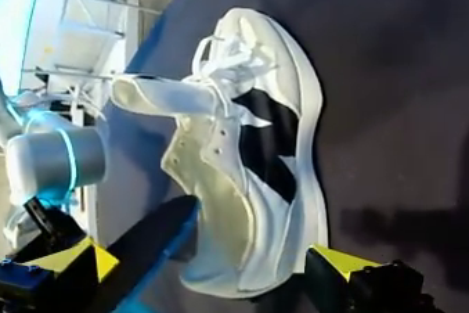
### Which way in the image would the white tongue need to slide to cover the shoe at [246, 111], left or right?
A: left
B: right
B

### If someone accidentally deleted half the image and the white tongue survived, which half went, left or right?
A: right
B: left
A

